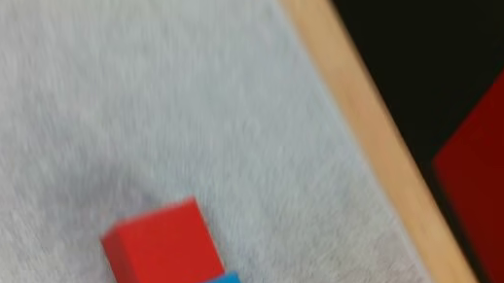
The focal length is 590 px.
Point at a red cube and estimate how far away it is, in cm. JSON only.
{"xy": [161, 253], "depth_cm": 25.8}
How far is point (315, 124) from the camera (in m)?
0.35
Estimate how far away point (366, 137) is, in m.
0.36
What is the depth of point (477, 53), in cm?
67.0
